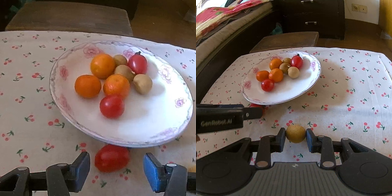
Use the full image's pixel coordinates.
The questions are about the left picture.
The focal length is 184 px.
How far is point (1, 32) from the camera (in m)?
0.294
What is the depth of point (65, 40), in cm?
31.0
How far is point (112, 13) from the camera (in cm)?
41.8
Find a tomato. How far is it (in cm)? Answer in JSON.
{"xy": [111, 157], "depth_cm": 17.5}
